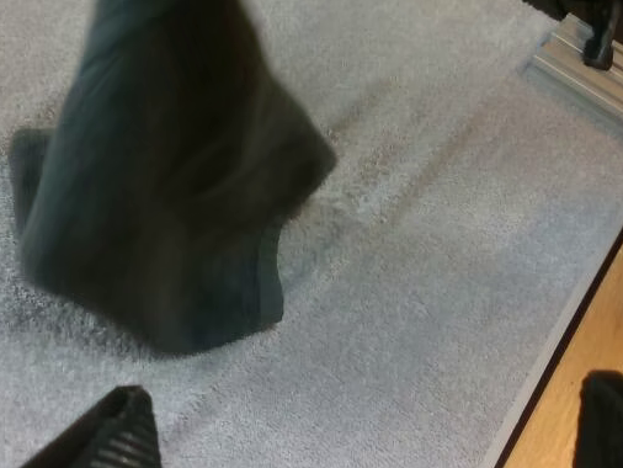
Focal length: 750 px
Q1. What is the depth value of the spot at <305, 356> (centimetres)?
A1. ~40.0 centimetres.

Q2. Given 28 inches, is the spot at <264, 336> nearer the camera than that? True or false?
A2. True.

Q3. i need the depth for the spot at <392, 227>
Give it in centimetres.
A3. ~46.2 centimetres.

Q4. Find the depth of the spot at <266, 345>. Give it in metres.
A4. ~0.399 metres.

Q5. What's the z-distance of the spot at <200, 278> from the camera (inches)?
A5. ~15.3 inches.

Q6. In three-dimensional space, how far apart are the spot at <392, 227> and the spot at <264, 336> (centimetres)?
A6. ~11.3 centimetres.

